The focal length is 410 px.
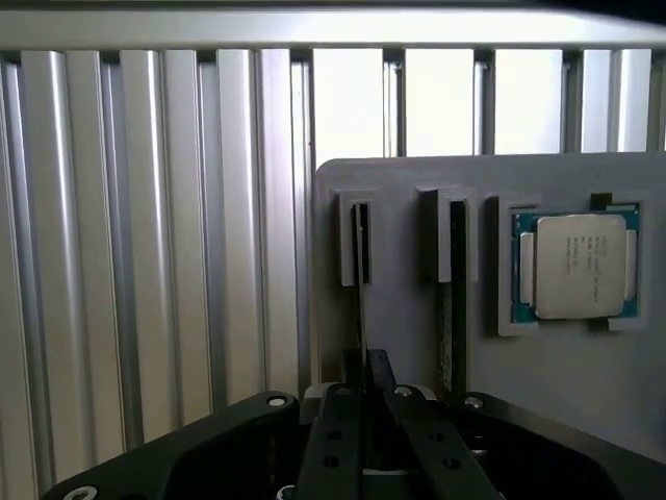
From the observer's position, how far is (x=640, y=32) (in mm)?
179

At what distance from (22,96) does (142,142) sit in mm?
54

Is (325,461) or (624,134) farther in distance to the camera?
(624,134)

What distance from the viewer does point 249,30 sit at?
17.1 centimetres

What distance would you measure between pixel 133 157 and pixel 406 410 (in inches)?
5.87

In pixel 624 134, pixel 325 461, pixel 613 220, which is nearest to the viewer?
pixel 325 461

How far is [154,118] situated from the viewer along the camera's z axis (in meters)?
0.172

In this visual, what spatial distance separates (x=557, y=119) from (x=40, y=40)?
22.3 centimetres

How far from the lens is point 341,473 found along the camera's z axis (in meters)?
0.074

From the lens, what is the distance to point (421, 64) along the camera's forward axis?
17.5 cm

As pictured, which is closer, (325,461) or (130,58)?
(325,461)

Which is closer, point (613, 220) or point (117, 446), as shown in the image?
point (613, 220)

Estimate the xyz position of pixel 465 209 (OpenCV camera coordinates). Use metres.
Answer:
(0.048, -0.016, 0.148)

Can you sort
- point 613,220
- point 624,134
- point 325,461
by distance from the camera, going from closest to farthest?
point 325,461
point 613,220
point 624,134

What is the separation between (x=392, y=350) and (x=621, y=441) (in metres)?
0.115

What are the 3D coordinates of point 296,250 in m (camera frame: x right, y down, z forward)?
(-0.016, -0.002, 0.178)

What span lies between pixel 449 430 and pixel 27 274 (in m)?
0.183

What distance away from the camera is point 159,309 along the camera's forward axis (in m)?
0.178

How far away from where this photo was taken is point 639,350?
181 mm

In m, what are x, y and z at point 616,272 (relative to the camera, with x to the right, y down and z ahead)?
(0.114, 0.007, 0.163)

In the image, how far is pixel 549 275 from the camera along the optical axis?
162 millimetres

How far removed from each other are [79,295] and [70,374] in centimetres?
3.5

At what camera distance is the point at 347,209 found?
15.3cm
